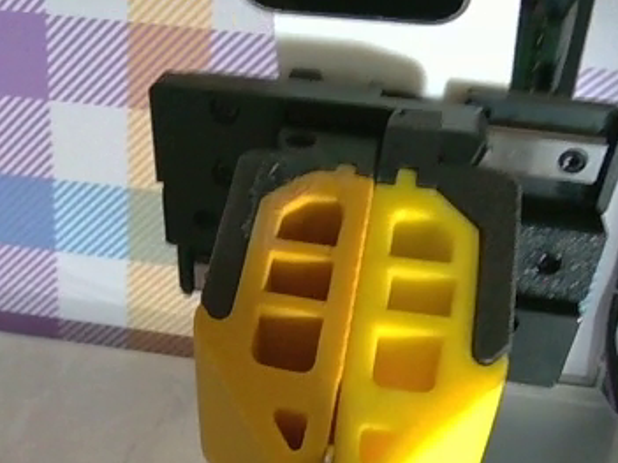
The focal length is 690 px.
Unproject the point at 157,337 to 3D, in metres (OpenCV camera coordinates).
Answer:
(-0.186, 0.130, 0.837)

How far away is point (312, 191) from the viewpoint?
124 millimetres

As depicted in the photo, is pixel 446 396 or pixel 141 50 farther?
pixel 141 50

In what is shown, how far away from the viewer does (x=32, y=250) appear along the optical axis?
2.679ft

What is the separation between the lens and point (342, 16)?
0.133m

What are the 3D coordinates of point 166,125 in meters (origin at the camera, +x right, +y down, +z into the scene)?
(-0.030, -0.022, 0.149)

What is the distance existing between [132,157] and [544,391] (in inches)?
20.67

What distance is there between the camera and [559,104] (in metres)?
0.151

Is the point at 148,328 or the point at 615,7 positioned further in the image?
the point at 148,328

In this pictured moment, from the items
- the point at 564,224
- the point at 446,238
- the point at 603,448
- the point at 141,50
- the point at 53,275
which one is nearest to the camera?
the point at 446,238

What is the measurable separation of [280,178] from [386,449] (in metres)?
0.053

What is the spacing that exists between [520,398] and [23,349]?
0.543 meters

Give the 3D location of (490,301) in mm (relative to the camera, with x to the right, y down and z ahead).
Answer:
(29, 11, 111)

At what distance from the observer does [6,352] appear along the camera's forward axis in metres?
0.721

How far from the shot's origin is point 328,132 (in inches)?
5.66

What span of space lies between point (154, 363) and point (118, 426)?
121mm

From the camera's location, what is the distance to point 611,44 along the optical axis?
68.8 cm

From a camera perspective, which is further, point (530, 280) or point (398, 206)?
point (530, 280)

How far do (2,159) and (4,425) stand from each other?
32.4cm

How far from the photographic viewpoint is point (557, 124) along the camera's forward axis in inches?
5.95

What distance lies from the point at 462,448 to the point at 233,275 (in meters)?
0.045

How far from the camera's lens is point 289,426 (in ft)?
0.331

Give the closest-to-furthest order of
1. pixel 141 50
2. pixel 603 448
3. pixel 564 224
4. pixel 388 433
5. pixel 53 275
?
pixel 388 433
pixel 564 224
pixel 603 448
pixel 141 50
pixel 53 275
